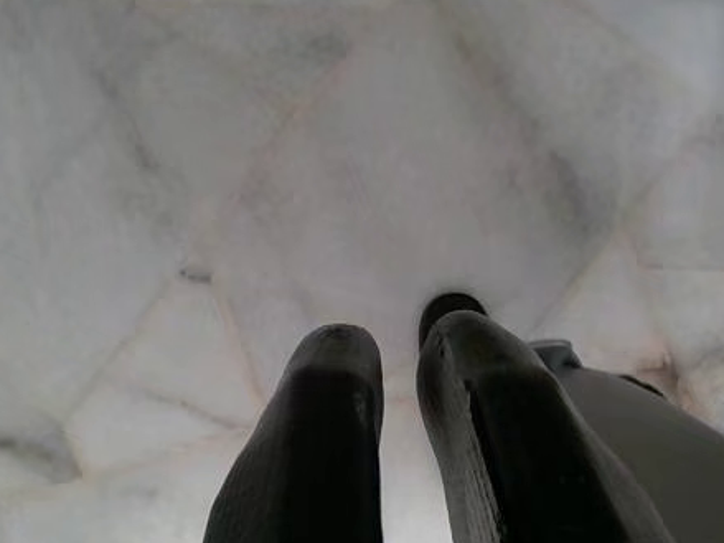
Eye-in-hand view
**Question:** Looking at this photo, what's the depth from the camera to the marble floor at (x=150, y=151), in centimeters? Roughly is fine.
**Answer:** approx. 67 cm

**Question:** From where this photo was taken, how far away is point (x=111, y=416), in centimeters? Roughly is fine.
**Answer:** approx. 67 cm

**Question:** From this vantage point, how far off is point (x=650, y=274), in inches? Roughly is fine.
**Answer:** approx. 25 in

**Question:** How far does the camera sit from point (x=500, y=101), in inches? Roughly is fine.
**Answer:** approx. 26 in

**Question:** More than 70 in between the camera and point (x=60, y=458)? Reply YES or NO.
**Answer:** NO

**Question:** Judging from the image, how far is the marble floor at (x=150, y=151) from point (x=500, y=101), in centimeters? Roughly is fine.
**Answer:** approx. 35 cm

